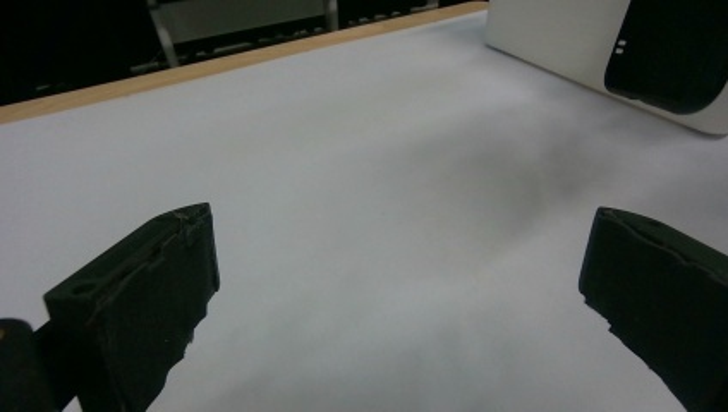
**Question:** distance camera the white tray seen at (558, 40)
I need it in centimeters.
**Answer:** 36.4

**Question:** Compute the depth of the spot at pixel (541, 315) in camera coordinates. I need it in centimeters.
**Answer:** 18.4

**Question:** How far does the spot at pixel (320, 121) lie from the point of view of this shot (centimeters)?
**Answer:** 32.3

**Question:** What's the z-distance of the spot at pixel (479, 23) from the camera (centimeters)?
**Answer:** 51.3

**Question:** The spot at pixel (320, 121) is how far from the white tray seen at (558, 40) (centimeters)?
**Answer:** 25.1

